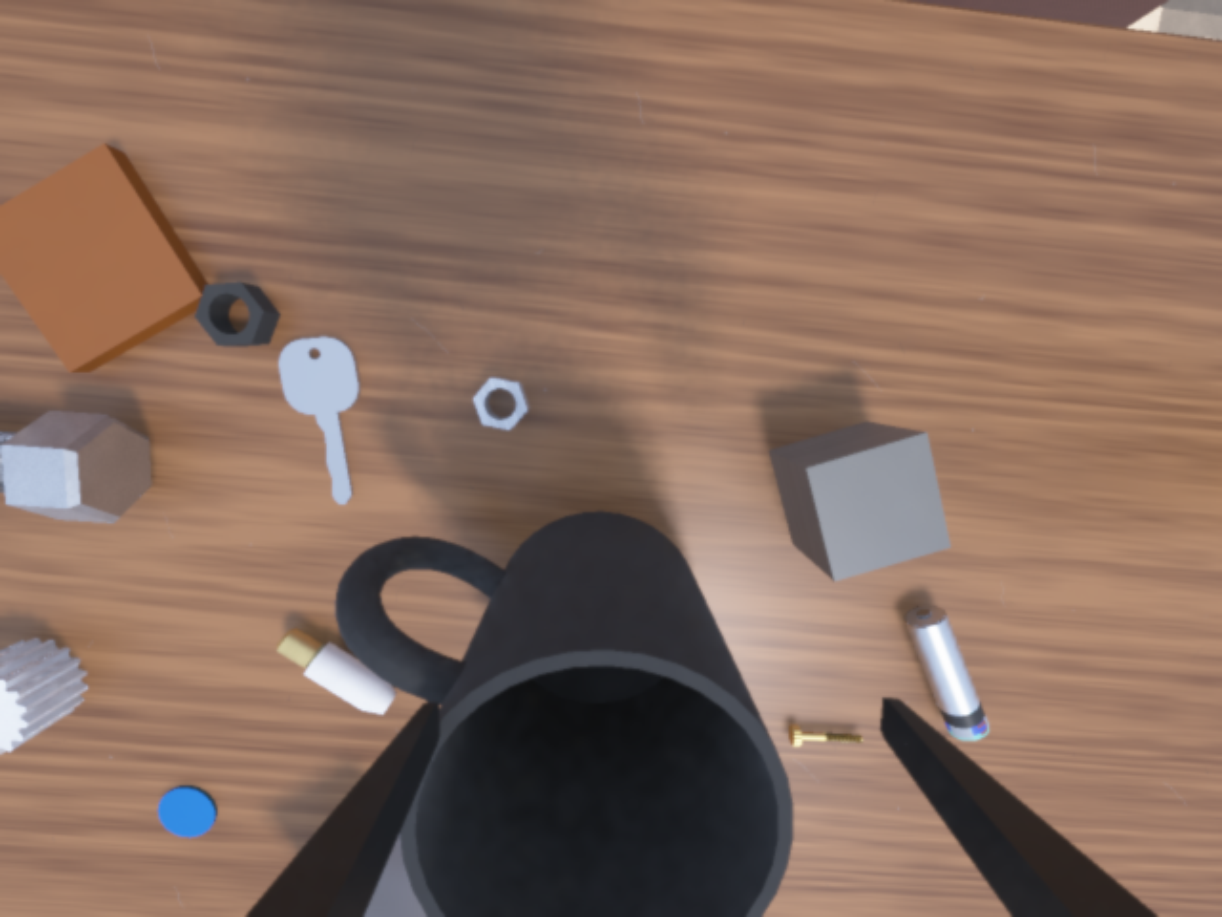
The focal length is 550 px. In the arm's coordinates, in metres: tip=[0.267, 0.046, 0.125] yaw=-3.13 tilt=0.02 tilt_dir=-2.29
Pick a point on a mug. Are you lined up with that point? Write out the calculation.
Mug: pixel (581, 744)
Going straight down, the gripper lands at: (629, 547)
Gap right in the image ≈ -0.018 m
Gap up in the image ≈ -0.061 m
Image right, in the arm's axes = (cos(yaw), sin(yaw)) = (cos(-3.13), sin(-3.13)) = (-1.000, -0.012)
Image up, in the arm's axes = (-sin(yaw), cos(yaw)) = (0.012, -1.000)
Move = gap right * image right + gap up * image up = -0.018 * (-1.000, -0.012) + (-0.061) * (0.012, -1.000) = (0.017, 0.061) m
Target = tip + move = (0.267, 0.046) + (0.017, 0.061) = (0.284, 0.107) m
Length of the move = sqrt(0.017^2 + 0.061^2) = 0.063 m
Lined up (within 0.02 m)? 0.063 >= 0.02, so no
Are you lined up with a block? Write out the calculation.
Block: pixel (862, 497)
Going straight down, the gripper lands at: (629, 547)
Gap right in the image ≈ 0.067 m
Gap up in the image ≈ 0.025 m
Image right, in the arm's axes = (cos(yaw), sin(yaw)) = (cos(-3.13), sin(-3.13)) = (-1.000, -0.012)
Image up, in the arm's axes = (-sin(yaw), cos(yaw)) = (0.012, -1.000)
Move = gap right * image right + gap up * image up = 0.067 * (-1.000, -0.012) + 0.025 * (0.012, -1.000) = (-0.067, -0.026) m
Target = tip + move = (0.267, 0.046) + (-0.067, -0.026) = (0.200, 0.020) m
Length of the move = sqrt((-0.067)^2 + (-0.026)^2) = 0.072 m
Lined up (within 0.02 m)? 0.072 >= 0.02, so no
